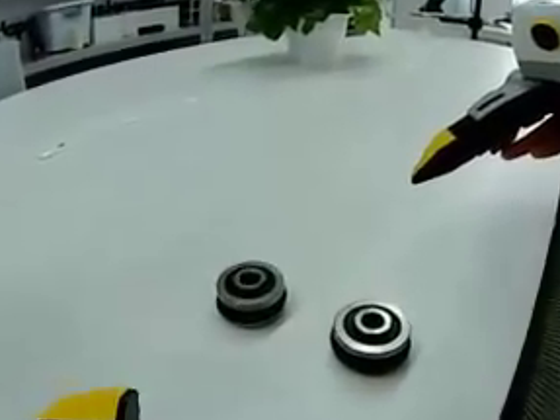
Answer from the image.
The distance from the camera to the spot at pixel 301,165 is 44.4 cm.
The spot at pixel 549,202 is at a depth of 35.2 cm.
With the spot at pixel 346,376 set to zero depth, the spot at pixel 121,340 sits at 3.1 cm.
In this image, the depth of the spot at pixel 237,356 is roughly 22.5 cm.
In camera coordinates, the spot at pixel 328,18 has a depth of 87.5 cm.
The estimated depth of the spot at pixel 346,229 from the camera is 33.1 cm.
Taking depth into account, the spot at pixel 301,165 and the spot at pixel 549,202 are 26.5 cm apart.
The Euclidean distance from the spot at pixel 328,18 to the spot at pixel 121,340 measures 84.3 cm.
